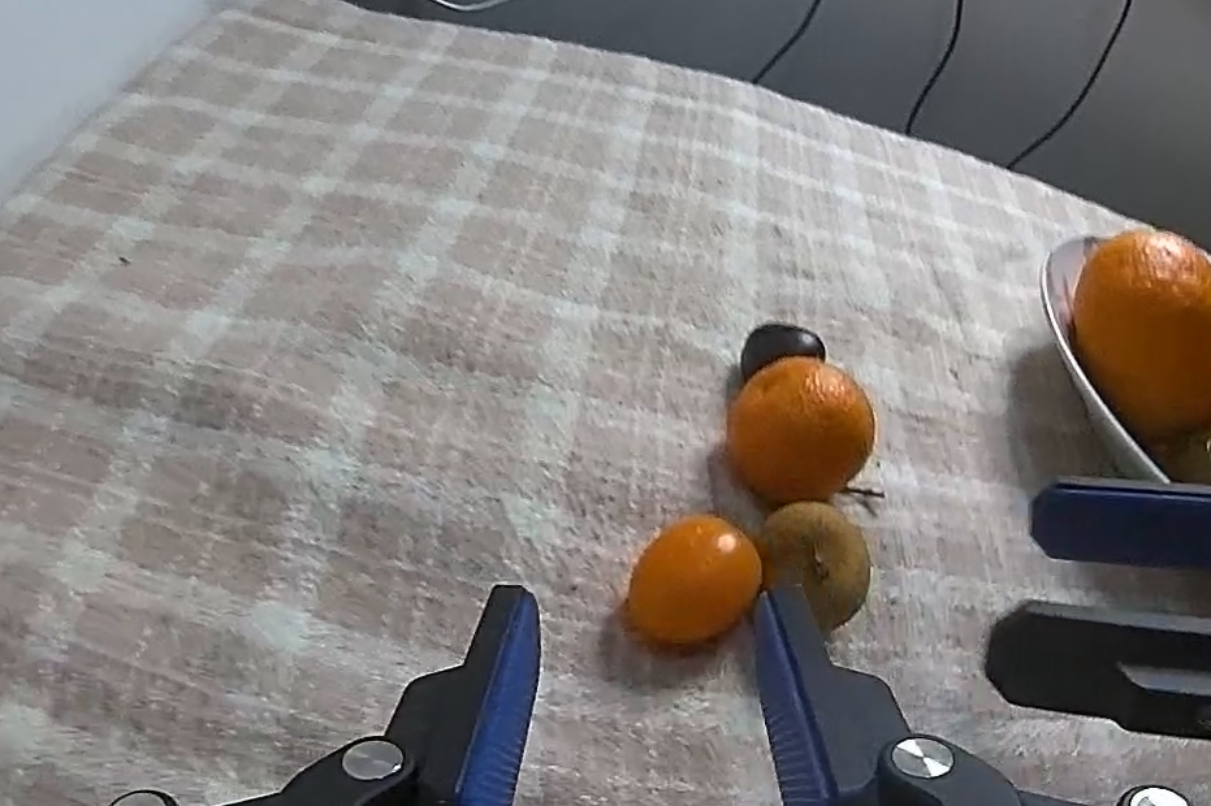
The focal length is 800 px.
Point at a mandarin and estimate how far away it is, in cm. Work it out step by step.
Location: (801, 429)
Opposite edges: (743, 488), (852, 378)
Apparent size = √((852 − 743)² + (488 − 378)²) = 155 px
True size ≈ 3.8 cm
Distance from the camera = focal length × true size / apparent size = 800 × 3.8 / 155 = 19.6 cm
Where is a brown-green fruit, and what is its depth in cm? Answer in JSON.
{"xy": [818, 562], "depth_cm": 16.4}
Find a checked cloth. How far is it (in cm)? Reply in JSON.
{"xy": [247, 320], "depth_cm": 19.4}
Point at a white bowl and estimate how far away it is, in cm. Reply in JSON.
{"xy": [1131, 454], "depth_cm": 20.1}
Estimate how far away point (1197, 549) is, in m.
0.138
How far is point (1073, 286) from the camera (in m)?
0.270
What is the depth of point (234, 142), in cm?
25.0
